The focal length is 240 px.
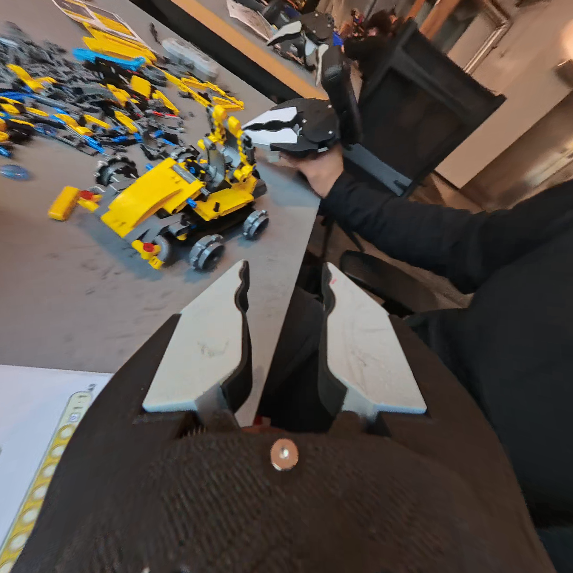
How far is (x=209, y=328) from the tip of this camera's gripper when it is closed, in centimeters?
7.8

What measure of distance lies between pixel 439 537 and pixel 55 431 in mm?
176

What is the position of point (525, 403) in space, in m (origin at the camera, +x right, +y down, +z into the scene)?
(0.180, 0.088, 0.181)

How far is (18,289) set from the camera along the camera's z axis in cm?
15.7

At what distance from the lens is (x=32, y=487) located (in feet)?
0.374

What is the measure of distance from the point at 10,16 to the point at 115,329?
497 mm

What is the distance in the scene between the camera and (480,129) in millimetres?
4409

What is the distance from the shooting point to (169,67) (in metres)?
0.448

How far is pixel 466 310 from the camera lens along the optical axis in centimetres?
27.2

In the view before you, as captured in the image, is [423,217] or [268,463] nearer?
[268,463]

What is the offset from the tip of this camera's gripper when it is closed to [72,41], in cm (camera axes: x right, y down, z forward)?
(-32.4, -35.6, 21.1)

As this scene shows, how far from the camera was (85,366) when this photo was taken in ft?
0.493

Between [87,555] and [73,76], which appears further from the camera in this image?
[73,76]

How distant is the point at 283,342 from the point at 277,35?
0.776 metres

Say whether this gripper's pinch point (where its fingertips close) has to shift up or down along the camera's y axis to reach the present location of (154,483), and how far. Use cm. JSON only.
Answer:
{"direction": "down", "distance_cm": 5.2}

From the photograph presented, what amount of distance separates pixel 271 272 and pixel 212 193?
0.102 metres

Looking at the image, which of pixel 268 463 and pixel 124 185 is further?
pixel 124 185

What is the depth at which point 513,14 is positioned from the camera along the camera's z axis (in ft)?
14.367

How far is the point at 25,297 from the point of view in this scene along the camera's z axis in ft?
0.512

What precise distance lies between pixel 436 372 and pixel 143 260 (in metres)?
0.225

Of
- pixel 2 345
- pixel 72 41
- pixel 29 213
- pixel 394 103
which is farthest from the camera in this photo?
pixel 394 103

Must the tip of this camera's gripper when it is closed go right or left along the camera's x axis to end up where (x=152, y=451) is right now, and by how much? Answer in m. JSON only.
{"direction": "left", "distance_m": 0.030}

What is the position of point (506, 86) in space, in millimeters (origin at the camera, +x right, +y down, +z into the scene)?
(3667, -3333, 4011)

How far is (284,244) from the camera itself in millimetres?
318

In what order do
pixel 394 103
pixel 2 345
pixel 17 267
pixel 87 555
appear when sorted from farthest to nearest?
pixel 394 103 > pixel 17 267 > pixel 2 345 > pixel 87 555

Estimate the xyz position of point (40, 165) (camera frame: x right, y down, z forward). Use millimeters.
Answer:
(-223, -110, 217)

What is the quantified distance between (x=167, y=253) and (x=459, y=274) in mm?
400
